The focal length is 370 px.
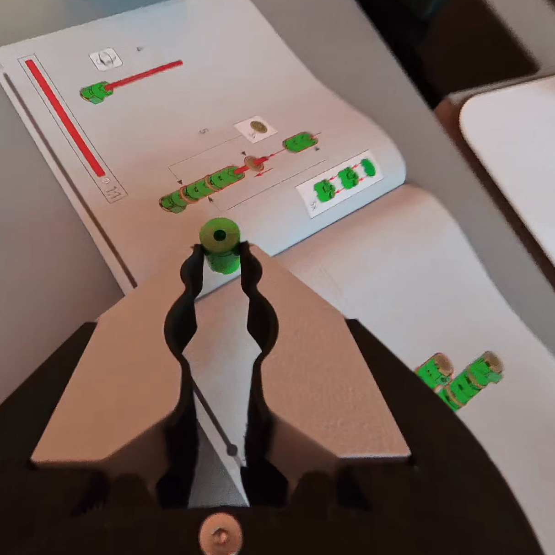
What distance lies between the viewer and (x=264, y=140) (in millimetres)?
215

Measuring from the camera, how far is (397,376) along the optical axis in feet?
0.274

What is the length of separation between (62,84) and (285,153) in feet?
0.447

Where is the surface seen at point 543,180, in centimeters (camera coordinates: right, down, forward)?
(16.7, -6.2, 26.5)

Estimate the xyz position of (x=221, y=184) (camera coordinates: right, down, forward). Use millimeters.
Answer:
(-32, -49, 193)

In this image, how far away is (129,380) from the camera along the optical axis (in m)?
0.074

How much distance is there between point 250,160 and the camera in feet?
0.671

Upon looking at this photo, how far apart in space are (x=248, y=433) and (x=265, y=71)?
22.1 centimetres

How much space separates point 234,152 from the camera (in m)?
0.206

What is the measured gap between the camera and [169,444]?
0.069m

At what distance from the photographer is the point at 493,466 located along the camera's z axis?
0.068 m

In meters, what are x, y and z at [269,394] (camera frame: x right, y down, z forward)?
(-0.002, 0.024, 0.076)

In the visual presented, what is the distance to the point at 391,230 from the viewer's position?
0.734 feet

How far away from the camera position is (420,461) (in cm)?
6.7
